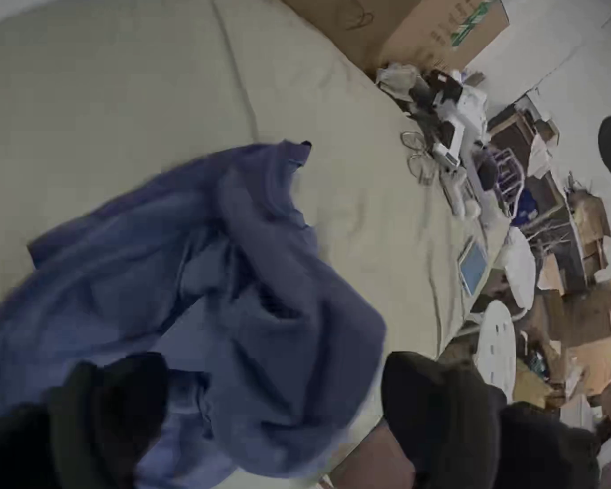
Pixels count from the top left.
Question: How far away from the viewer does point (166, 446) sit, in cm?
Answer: 13.9 cm

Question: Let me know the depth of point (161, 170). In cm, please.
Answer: 20.9 cm

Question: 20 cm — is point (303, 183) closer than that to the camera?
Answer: No

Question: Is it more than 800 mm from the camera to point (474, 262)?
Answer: No

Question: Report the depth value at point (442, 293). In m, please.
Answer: 0.366 m

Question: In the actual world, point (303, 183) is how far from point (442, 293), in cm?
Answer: 27.7 cm

